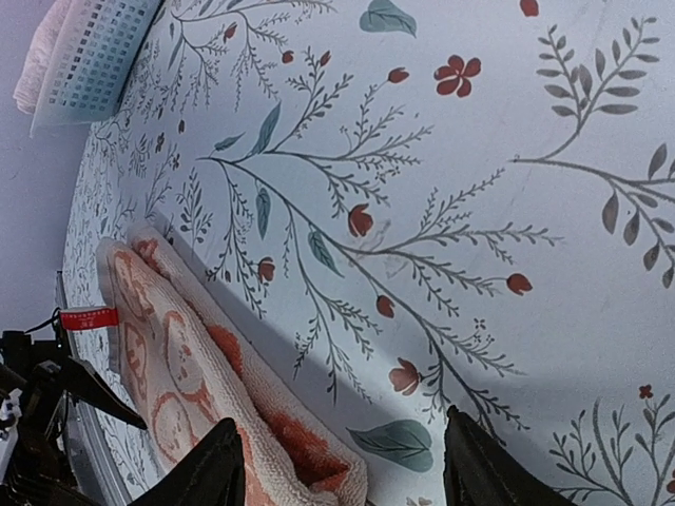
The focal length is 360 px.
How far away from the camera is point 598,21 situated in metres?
0.07

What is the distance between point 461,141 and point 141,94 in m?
0.34

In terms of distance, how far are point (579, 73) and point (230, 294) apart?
171mm

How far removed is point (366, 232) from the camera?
12.4cm

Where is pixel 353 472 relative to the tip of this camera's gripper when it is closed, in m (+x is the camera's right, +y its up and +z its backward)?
(0.004, -0.028, -0.020)

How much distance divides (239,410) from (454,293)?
93 millimetres

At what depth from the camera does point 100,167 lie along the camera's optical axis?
0.39 meters

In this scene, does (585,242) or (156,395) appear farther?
(156,395)

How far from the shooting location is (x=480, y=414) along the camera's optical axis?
0.09 m

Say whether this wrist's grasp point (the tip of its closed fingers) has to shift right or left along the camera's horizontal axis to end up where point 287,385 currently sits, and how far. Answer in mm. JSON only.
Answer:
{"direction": "left", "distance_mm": 23}

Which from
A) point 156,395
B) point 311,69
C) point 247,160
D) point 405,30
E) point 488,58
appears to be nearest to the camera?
point 488,58

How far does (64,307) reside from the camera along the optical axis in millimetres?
549

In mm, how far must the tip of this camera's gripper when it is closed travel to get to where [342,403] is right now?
32

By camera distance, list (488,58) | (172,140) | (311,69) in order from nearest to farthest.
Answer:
(488,58) < (311,69) < (172,140)

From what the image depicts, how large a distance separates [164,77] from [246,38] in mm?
134

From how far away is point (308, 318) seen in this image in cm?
13.9

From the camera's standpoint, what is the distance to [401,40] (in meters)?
0.12

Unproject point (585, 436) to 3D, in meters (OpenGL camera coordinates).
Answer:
(0.067, -0.051, -0.073)

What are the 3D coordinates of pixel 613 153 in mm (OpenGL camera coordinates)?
(73, 26, -74)

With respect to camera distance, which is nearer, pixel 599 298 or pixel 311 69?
pixel 599 298

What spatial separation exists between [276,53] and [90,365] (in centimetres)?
27.1

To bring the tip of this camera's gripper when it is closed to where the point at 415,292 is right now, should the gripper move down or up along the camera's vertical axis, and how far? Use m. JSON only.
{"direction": "up", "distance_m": 0.039}

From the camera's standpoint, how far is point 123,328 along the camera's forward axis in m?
0.24

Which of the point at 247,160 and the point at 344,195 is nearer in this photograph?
the point at 344,195

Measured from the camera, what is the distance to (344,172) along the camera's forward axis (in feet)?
0.43

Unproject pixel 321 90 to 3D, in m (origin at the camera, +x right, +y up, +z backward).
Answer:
(-0.008, 0.068, -0.143)

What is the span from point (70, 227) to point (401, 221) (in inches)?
25.90
